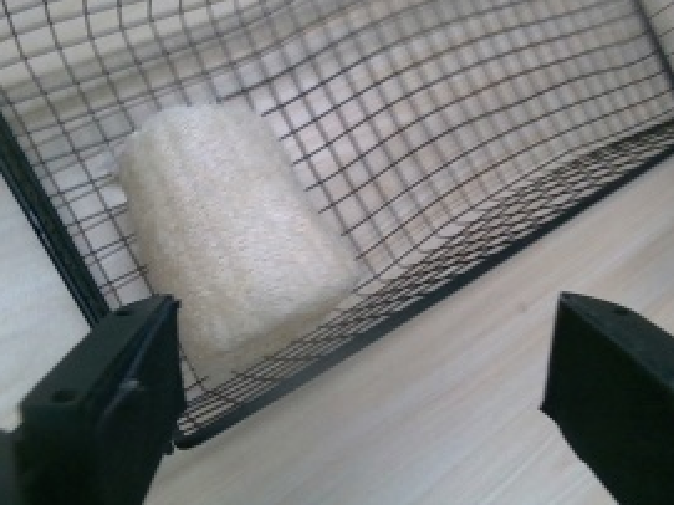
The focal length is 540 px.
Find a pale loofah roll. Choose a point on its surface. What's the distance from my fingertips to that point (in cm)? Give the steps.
Where the fingertips would meet: at (359, 329), depth ≈ 11.4 cm
Pale loofah roll: at (230, 245), depth ≈ 16.2 cm
Forward = object depth - fingertip depth = 16.2 - 11.4 = 4.8 cm
Right of the fingertips ≈ -3.5 cm
Down from the fingertips ≈ -2.2 cm
Straight-line distance = √(forward² + right² + down²) = √(4.8² + (-3.5)² + (-2.2)²) = 6.3 cm
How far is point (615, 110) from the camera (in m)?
0.317
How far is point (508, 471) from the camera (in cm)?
26.4
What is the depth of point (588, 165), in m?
0.278
